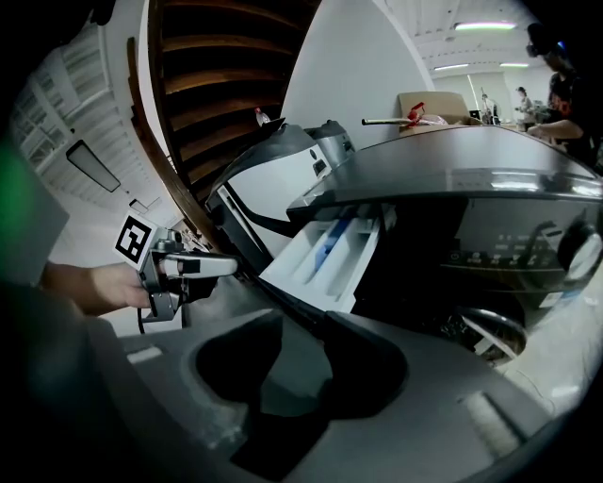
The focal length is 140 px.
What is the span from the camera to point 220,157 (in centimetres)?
131.3

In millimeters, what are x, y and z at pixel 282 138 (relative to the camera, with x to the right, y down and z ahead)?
(-76, -399, 482)

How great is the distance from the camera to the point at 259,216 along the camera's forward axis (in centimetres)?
60.4

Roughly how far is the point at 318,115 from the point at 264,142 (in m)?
1.261

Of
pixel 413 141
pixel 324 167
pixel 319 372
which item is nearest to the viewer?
pixel 413 141

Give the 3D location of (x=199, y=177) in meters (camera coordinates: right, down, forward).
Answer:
(-1.036, -0.632, 1.185)

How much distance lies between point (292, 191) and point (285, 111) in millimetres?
1556

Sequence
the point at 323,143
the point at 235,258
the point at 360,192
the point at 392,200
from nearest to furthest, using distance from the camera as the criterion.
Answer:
the point at 392,200
the point at 360,192
the point at 235,258
the point at 323,143

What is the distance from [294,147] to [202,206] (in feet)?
4.780

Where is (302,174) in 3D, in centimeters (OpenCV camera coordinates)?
(0.5, -26.5, 53.6)

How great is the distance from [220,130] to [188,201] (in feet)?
2.501

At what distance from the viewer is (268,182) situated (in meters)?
0.503

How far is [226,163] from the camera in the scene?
4.480 feet

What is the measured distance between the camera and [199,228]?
1269 mm

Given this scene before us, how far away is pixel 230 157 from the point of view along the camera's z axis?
1382 millimetres

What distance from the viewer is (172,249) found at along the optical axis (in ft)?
0.620

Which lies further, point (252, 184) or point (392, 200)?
point (252, 184)

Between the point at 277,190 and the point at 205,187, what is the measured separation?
1.433 metres

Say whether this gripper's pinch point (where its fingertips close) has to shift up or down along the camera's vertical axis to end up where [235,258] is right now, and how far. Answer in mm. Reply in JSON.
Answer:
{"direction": "up", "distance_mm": 22}

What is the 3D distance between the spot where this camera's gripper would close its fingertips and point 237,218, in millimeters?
661

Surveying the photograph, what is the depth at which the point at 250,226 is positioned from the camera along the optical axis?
666 mm

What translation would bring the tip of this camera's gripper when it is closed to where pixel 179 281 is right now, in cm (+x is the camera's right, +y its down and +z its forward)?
(-20.4, 1.8, 8.9)

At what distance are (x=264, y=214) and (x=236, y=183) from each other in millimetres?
177

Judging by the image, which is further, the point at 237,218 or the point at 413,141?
the point at 237,218

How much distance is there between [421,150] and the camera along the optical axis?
22.5 centimetres

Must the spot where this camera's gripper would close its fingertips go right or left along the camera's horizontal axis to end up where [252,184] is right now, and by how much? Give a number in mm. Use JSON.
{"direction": "left", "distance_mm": 182}

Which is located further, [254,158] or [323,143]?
[323,143]
